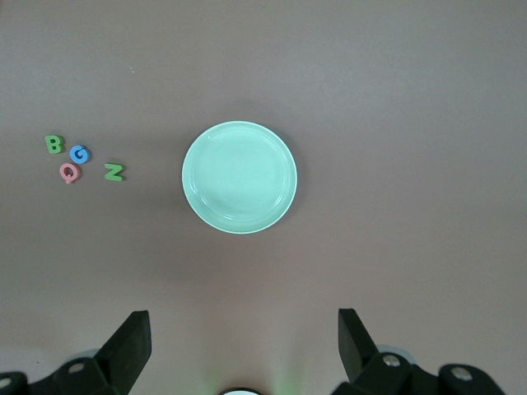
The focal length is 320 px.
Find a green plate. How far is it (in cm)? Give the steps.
Position in the image: (239, 164)
Endpoints: (182, 177), (296, 177)
Size in pixels = 296 - 182 = 114 px
Physical size: about 19.9 cm
Distance from the camera = focal length * physical size / size in pixels = 320 * 19.9 / 114 = 55.9 cm
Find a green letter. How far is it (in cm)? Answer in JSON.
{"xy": [55, 141], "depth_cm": 56.3}
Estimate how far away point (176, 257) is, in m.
0.620
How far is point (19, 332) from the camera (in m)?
0.678
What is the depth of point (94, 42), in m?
0.520
